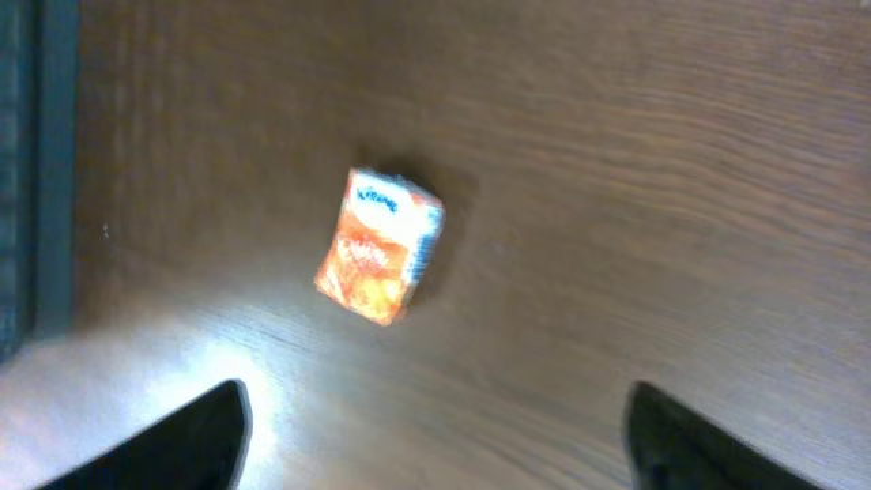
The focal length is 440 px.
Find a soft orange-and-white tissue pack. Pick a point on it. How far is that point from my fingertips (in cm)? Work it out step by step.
Where the fingertips would meet: at (430, 405), depth ≈ 9.5 cm
Soft orange-and-white tissue pack: at (391, 217), depth ≈ 23.4 cm
Forward = object depth - fingertip depth = 23.4 - 9.5 = 13.9 cm
Right of the fingertips ≈ -2.1 cm
Down from the fingertips ≈ -4.9 cm
Straight-line distance = √(forward² + right² + down²) = √(13.9² + (-2.1)² + (-4.9)²) = 14.9 cm
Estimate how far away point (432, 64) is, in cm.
25.1
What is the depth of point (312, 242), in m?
0.286
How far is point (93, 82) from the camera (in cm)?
35.2
